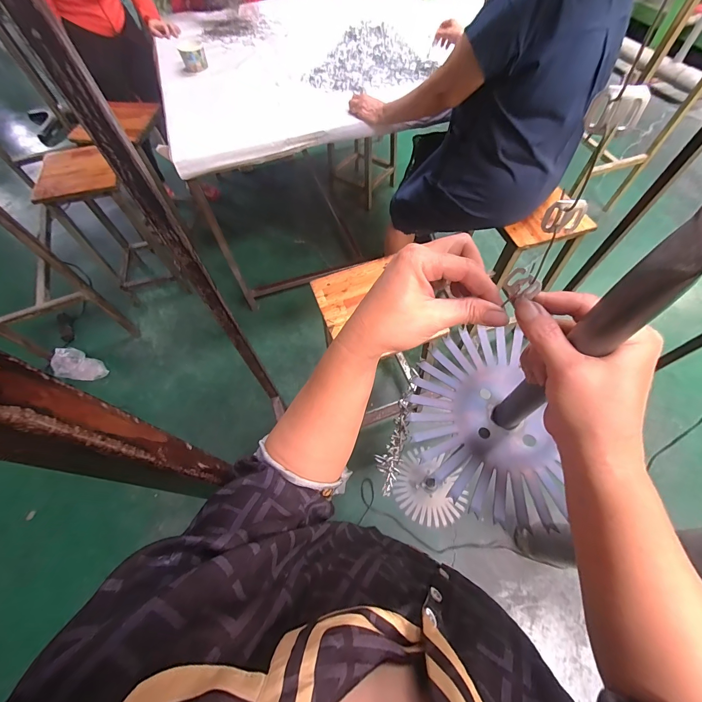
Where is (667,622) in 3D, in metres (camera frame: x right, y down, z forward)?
(0.186, 0.160, 0.191)

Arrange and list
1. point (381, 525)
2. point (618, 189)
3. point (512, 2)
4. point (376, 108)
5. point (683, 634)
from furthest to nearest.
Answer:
1. point (618, 189)
2. point (381, 525)
3. point (376, 108)
4. point (512, 2)
5. point (683, 634)

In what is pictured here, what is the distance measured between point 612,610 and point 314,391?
254 millimetres

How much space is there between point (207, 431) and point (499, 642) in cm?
147.0

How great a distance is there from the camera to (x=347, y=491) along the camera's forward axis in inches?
49.70

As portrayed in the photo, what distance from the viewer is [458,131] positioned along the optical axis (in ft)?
3.094

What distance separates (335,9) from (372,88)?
0.838 meters

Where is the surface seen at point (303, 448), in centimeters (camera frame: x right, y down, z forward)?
(-4.5, 9.3, 30.9)

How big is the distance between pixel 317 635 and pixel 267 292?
5.235 ft

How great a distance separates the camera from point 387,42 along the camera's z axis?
51.96 inches

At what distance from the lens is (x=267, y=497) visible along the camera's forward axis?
0.285 meters

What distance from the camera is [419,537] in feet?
3.874

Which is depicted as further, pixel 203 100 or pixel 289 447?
pixel 203 100

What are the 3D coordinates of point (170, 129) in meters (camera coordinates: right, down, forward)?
(-0.606, -0.742, 1.089)

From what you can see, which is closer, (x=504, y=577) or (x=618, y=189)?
(x=504, y=577)

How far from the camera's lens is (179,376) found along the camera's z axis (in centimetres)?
151.4

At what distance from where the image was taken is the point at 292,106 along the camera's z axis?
1134mm

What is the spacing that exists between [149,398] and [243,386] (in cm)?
43.1

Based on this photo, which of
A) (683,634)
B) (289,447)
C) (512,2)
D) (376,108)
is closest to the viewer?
(683,634)

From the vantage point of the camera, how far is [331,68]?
1.251 m

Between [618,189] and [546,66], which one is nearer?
[546,66]

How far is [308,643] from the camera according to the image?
182mm

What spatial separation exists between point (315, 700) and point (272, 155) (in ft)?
4.089
